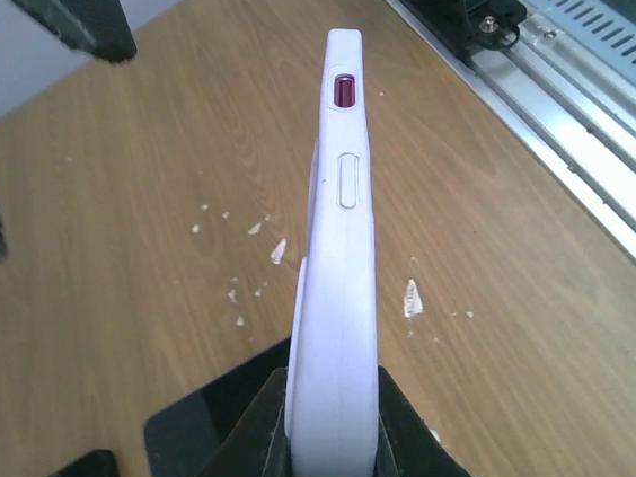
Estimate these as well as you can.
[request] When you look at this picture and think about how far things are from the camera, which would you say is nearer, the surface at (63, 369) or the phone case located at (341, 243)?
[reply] The phone case located at (341, 243), I think.
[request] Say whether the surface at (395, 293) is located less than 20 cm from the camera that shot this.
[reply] No.
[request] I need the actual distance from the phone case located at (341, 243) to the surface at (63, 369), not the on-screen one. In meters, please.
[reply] Close to 0.403 m.
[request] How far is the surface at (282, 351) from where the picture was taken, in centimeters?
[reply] That's 32.1 cm.
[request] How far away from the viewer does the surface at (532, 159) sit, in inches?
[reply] I'd say 12.9 in.
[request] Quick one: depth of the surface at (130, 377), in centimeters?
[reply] Roughly 36.5 cm from the viewpoint.
